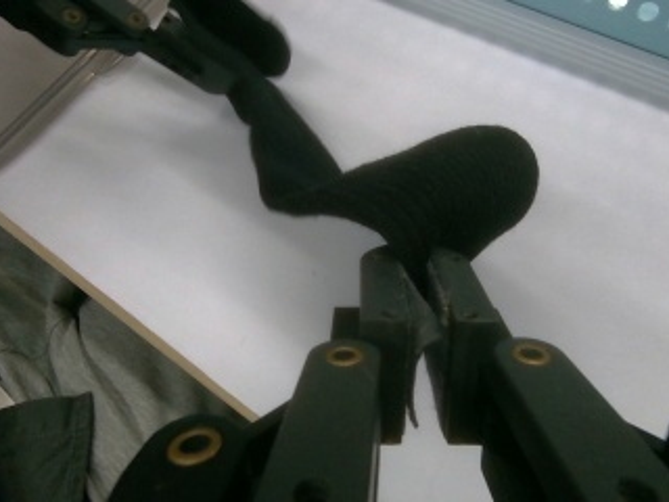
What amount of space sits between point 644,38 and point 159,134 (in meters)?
0.258

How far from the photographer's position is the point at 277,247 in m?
0.211

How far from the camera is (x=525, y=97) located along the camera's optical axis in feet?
0.721

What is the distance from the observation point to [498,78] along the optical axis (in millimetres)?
226

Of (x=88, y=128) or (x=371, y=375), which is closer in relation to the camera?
(x=371, y=375)

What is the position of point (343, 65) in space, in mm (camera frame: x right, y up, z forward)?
(5, 99, 243)

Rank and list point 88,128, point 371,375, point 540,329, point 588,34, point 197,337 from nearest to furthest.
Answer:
point 371,375
point 540,329
point 197,337
point 588,34
point 88,128

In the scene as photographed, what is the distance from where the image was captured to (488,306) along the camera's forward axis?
0.081 metres

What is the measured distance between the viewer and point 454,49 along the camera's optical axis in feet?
0.777

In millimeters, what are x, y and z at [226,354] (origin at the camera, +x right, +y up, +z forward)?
(-45, -44, 197)

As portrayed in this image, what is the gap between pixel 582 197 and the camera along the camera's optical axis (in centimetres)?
19.7

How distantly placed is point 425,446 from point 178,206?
157mm

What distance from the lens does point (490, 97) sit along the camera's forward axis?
223 mm

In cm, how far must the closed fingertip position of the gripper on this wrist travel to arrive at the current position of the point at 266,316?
10.2

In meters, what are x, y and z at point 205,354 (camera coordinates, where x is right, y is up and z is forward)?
(-0.054, -0.044, 0.198)

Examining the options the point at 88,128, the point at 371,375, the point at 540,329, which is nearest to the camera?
the point at 371,375

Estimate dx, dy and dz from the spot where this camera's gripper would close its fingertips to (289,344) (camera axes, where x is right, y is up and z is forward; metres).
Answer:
(-0.036, -0.033, 0.083)

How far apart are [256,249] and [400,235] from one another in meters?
0.111

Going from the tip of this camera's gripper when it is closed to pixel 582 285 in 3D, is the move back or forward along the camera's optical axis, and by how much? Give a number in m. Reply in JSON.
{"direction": "forward", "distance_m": 0.072}

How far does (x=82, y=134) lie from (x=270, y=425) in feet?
0.794

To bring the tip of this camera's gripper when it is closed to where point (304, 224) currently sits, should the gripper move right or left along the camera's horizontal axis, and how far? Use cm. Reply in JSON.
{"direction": "left", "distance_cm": 3.1}

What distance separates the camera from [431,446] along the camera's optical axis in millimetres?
169

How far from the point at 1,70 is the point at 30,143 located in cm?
6.1

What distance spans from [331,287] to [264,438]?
0.139 m

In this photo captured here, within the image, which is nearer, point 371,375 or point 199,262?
point 371,375

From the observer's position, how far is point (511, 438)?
0.064 metres

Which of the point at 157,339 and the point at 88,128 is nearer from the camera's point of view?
the point at 157,339
